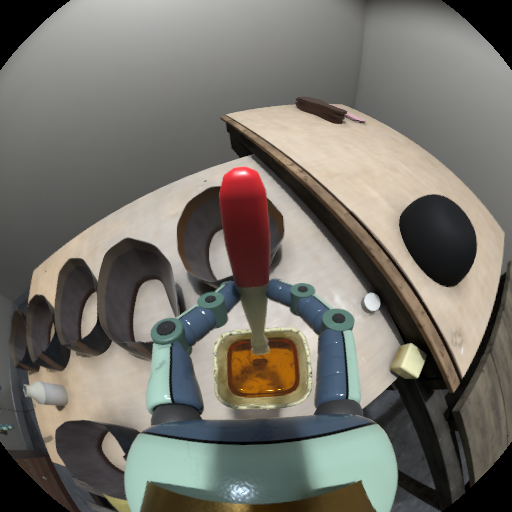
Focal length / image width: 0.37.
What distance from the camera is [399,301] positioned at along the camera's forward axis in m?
0.228

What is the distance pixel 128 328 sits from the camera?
0.844 feet

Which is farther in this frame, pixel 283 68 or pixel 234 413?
pixel 283 68

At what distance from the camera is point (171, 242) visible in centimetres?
35.8

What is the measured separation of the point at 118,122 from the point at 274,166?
3.013 feet

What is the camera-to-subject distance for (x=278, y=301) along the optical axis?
83 mm

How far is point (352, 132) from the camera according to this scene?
1.537 ft

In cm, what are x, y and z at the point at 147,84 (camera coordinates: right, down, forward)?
(-53.8, -85.1, 55.8)

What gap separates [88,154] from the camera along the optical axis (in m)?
0.653

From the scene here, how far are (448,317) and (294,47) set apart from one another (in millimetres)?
1426

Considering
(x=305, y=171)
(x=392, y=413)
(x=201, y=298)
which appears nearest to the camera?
(x=201, y=298)

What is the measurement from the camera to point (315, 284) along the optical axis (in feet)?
0.970

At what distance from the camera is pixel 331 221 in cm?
32.9

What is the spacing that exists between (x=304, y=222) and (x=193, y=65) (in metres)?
1.013

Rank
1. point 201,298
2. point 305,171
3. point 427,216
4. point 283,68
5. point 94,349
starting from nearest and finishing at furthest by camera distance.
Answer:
1. point 201,298
2. point 427,216
3. point 94,349
4. point 305,171
5. point 283,68

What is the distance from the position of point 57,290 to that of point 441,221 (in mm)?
670

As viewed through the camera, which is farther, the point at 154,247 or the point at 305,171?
the point at 305,171

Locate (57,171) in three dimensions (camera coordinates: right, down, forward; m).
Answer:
(-1.137, -0.484, 0.580)

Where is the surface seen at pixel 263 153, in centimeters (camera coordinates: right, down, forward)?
(2.0, -27.4, 45.9)

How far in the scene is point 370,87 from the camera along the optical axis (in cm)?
87.4

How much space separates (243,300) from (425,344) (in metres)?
0.301

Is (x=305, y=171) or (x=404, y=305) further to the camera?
(x=305, y=171)

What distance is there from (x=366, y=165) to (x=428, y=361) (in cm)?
41.6
